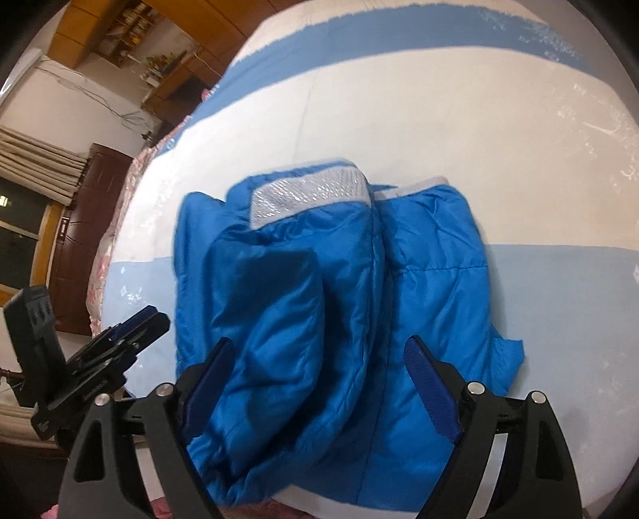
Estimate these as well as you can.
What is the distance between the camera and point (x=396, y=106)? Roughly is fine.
25 cm
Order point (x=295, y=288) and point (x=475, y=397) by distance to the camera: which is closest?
point (x=475, y=397)
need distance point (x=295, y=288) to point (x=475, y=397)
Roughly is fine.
10 cm
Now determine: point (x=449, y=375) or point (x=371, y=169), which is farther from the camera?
point (x=371, y=169)
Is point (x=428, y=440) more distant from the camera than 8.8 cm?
yes
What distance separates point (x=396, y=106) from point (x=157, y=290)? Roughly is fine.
50 cm
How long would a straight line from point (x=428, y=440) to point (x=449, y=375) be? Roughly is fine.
10 cm
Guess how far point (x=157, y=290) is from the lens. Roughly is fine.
39 cm
